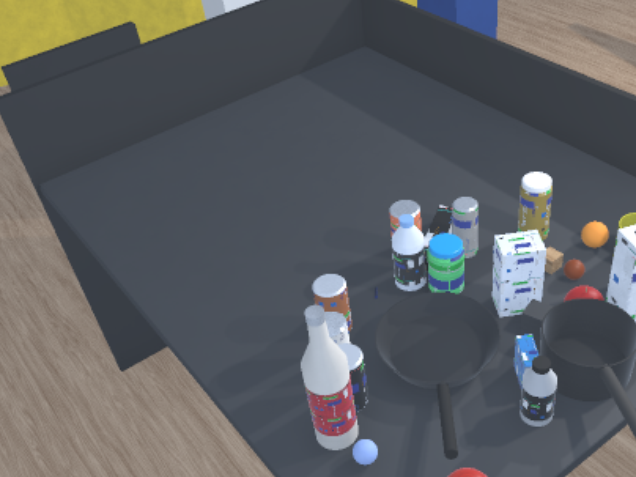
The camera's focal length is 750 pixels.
**Say whether the bottle at (539, 392) sits closer to the lens than the can at (466, 224) does. (Y/N)**
Y

**Estimate the distance between the camera and the pot at (594, 343). Round it. Use a full sentence.**
Looking through the camera, the pot at (594, 343) is about 1.4 meters away.

**What is the distance between the camera and the box at (517, 271)? Round it. Use a full sentence.**
The scene depth at the box at (517, 271) is 1.4 meters.

**The spot at pixel (491, 159) vs the spot at pixel (569, 339): how much deeper into the scene is the first? Round it. Use a full sentence.**
The depth of the spot at pixel (491, 159) exceeds that of the spot at pixel (569, 339) by 0.5 meters.

**Measure how far the can at (466, 224) and the bottle at (539, 392) are from each other. Round it. Use a full sentence.**
Measured in 3D, the distance from the can at (466, 224) to the bottle at (539, 392) is 0.5 meters.

**Pick the farther one: the spot at pixel (320, 296) or the spot at pixel (57, 137). Use a full sentence.**
Of the spot at pixel (320, 296) and the spot at pixel (57, 137), the camera is farther from the spot at pixel (57, 137).

**Tell me: the spot at pixel (561, 340) or the spot at pixel (219, 96), which is nearer the camera? Use a full sentence.**
Of the spot at pixel (561, 340) and the spot at pixel (219, 96), the lower depth value goes to the spot at pixel (561, 340).

